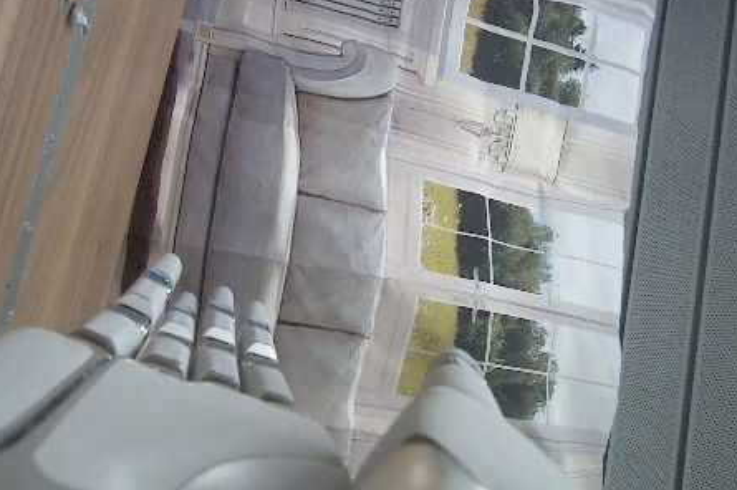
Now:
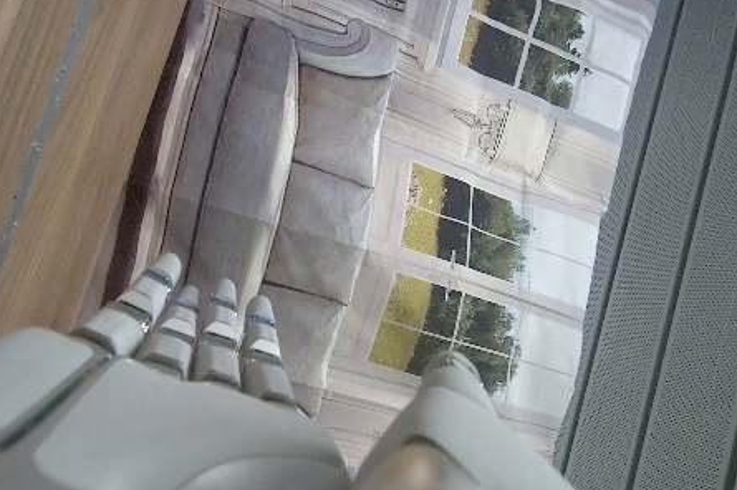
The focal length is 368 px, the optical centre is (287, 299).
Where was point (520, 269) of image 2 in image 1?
[548, 279]
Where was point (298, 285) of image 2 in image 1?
[315, 322]
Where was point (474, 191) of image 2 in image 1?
[489, 202]
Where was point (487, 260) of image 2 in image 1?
[512, 274]
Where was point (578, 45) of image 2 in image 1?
[582, 41]
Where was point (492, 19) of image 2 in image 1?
[490, 24]
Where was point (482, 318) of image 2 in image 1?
[514, 336]
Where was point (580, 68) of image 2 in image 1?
[586, 64]
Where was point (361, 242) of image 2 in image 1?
[378, 270]
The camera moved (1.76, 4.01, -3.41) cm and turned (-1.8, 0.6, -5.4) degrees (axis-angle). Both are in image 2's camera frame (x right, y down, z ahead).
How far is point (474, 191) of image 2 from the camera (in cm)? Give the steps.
Same point in image 1: (489, 202)
Lens distortion: small, but non-square pixels can throw off triangulation
Estimated depth ≈ 66.6 cm
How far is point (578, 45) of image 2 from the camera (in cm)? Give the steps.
Same point in image 1: (582, 41)
Lens distortion: small, but non-square pixels can throw off triangulation
Estimated depth ≈ 69.0 cm
